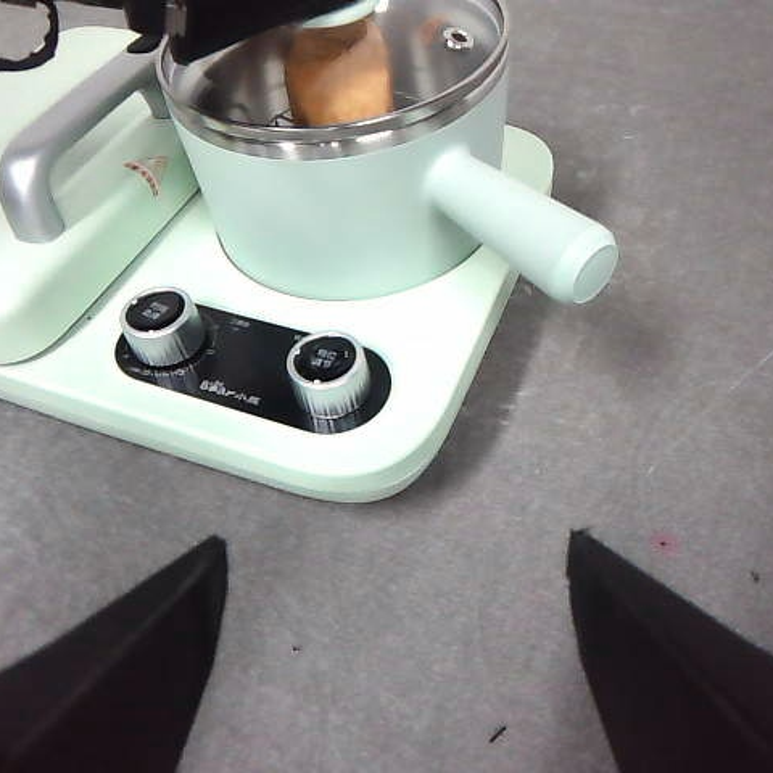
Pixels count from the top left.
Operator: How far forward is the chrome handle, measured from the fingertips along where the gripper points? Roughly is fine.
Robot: 238 mm
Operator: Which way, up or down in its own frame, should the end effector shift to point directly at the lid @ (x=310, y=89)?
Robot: up
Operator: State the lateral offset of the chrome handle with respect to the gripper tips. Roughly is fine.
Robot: left 164 mm
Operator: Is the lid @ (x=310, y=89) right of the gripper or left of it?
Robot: left
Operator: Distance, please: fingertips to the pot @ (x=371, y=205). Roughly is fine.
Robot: 213 mm
